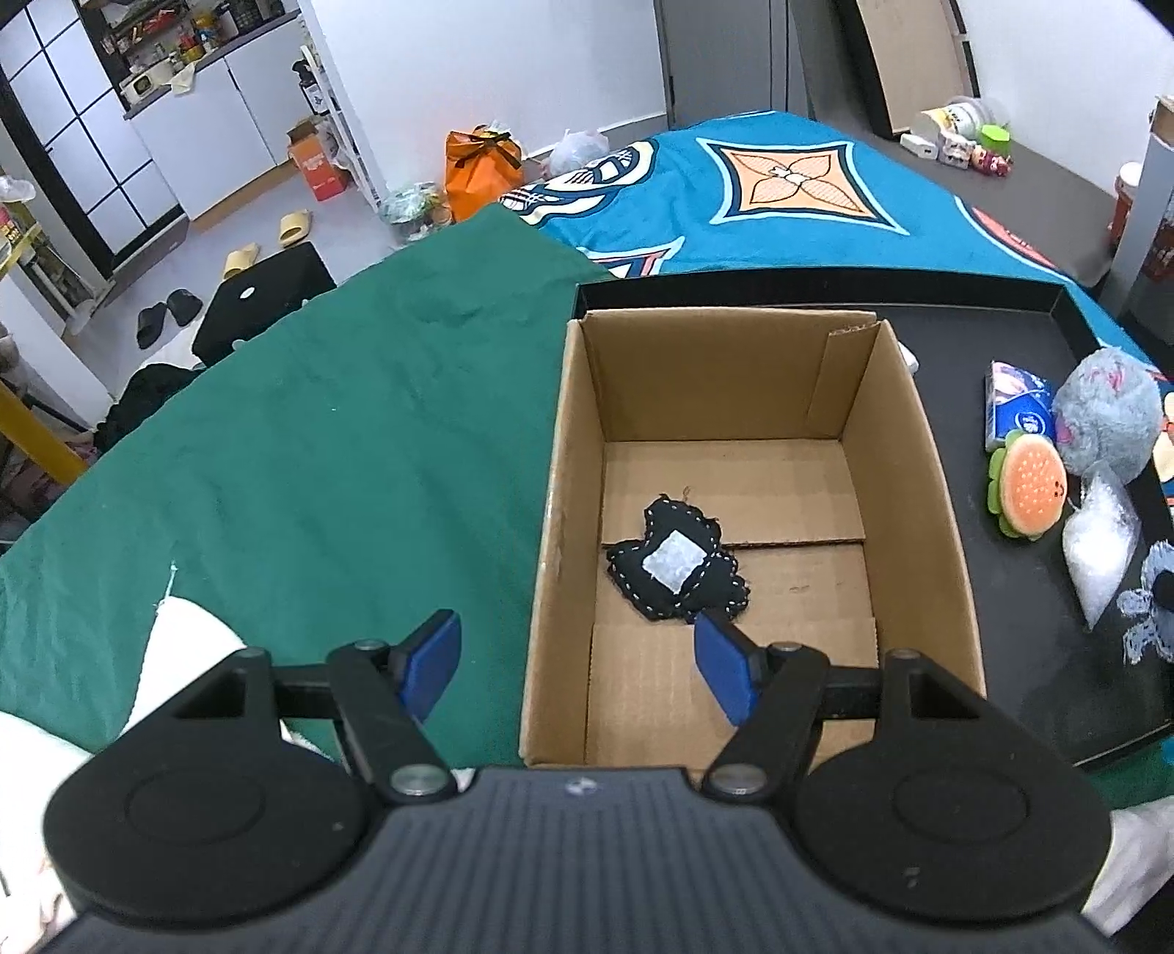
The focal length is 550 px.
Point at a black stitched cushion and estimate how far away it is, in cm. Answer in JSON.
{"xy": [679, 569], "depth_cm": 24.6}
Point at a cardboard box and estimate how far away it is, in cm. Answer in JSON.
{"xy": [947, 514], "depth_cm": 16.5}
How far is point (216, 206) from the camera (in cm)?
180.3
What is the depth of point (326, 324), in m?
0.45
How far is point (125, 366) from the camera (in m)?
1.40
